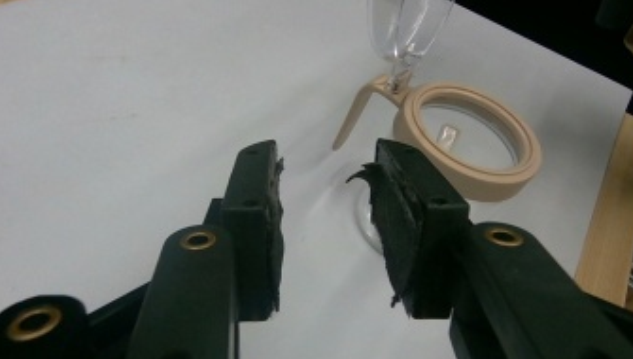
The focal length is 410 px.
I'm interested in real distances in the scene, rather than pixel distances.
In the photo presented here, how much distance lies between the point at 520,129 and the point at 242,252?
0.21m

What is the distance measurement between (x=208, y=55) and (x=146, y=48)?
5.3 cm

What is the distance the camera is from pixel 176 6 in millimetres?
403

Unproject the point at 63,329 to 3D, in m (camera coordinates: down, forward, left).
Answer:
(0.021, 0.055, 0.035)

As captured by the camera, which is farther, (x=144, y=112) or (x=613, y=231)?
(x=613, y=231)

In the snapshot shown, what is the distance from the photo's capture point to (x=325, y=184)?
301 mm

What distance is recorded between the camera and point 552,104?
451mm

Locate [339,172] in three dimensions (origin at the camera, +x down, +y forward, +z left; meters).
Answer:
(-0.005, 0.312, -0.017)

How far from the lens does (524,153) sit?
228 mm

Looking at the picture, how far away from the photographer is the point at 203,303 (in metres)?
0.06

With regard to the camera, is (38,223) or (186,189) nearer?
(38,223)

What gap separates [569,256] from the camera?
0.32m

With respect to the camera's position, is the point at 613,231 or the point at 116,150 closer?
the point at 116,150

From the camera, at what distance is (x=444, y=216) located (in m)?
0.08

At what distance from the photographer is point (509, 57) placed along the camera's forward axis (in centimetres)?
49.4

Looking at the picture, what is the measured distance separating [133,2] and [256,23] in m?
0.12

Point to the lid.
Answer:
(412, 2)

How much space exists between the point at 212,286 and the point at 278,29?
1.315 ft
